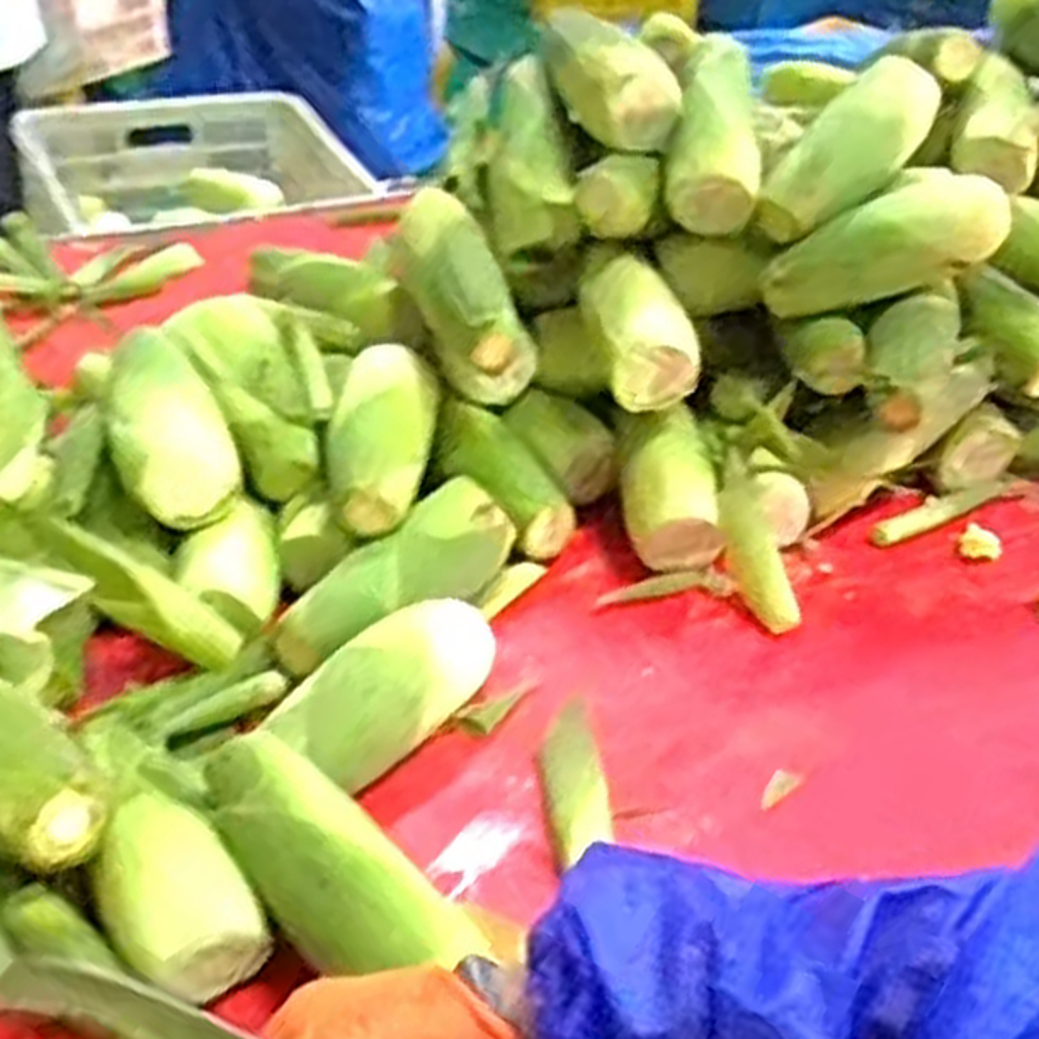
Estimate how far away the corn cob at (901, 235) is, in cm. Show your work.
Opposite edges: (763, 303), (1008, 196)
Real size ≈ 20.9 cm
Size in the image = √((1008 - 763)² + (303 - 196)²) = 267 px
Focal length ≈ 1350 px
Depth = focal length · real size / size in the image = 1350 · 20.9 / 267 = 105.7 cm
